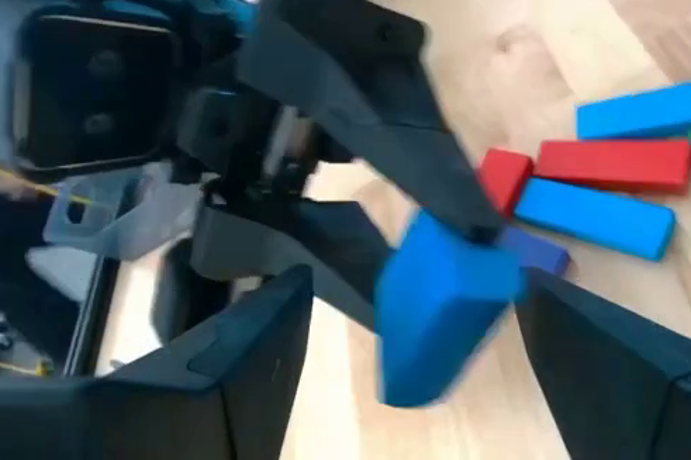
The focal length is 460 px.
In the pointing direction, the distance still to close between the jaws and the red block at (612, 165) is 13.8 centimetres.
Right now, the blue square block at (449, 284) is 2.9 centimetres from the gripper tips.
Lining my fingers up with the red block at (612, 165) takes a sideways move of 11.4 centimetres to the right.
